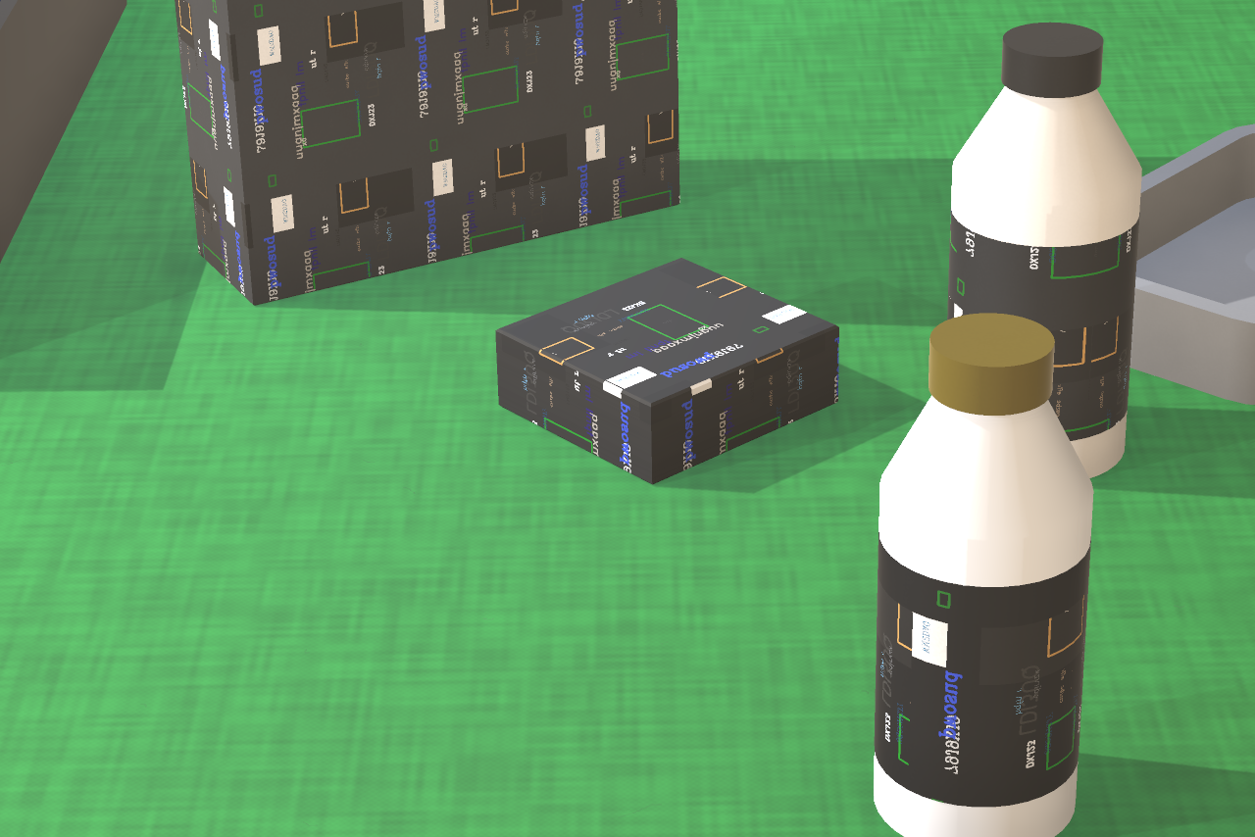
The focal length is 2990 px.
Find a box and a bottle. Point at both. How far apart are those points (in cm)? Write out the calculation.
Box: at (667, 369), depth ~ 94.5 cm
Bottle: at (1054, 226), depth ~ 89.2 cm
Gap in the image plane ~ 12.2 cm
Depth gap = 94.5 - 89.2 = 5.3 cm
Total distance = sqrt(gap in the image plane**2 + depth gap**2) = sqrt(12.2**2 + 5.3**2) = 13.3 cm
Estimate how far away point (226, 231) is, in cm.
106.7
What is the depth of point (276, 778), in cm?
79.7
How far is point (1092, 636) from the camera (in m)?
0.852
